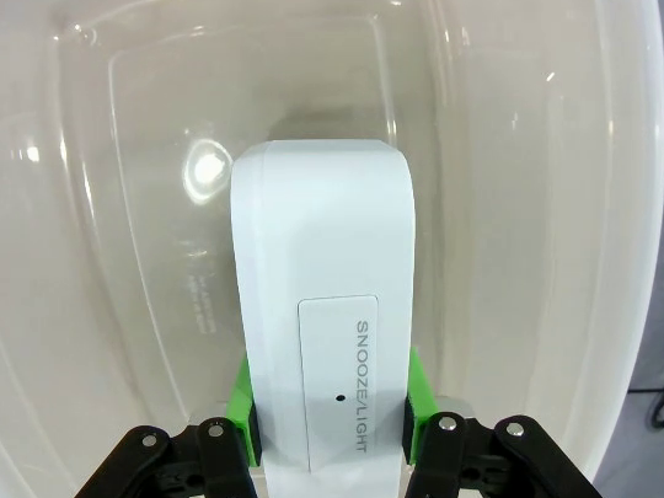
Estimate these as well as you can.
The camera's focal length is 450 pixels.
distance the spot at (625, 480) and the bare clock located at (324, 300)
Use centimeters. Answer: 240.6 cm
How far away does the spot at (505, 226) sit from the point where this was shot, in centimeters? Answer: 16.8 cm
between the bare clock located at (324, 300) and the spot at (384, 128) which is further from camera Answer: The spot at (384, 128)
Pick the nearer of the spot at (148, 215) and the spot at (625, 480). Answer: The spot at (148, 215)
